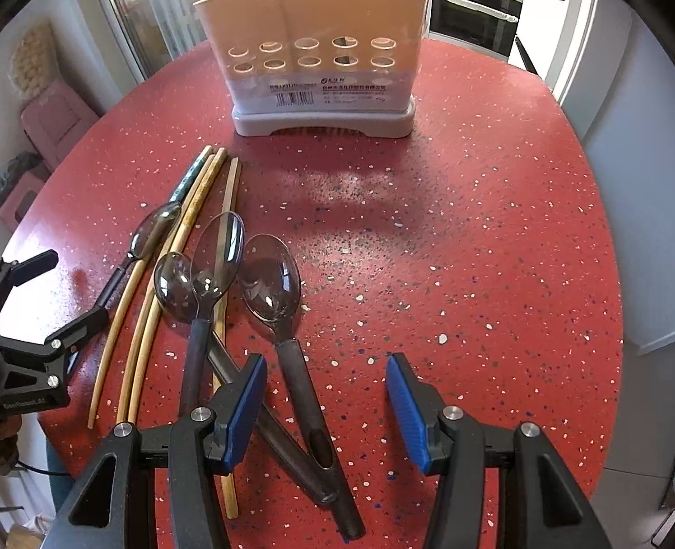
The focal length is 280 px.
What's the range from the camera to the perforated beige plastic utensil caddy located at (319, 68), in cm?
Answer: About 14.7 cm from the camera.
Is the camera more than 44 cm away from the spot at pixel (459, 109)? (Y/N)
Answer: N.
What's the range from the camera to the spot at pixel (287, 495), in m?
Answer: Close to 0.099 m.
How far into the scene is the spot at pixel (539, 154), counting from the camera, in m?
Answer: 0.199 m from the camera.
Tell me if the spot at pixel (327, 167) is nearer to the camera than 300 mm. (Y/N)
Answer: Y.
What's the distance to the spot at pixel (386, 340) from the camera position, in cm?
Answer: Roughly 13.3 cm from the viewpoint.
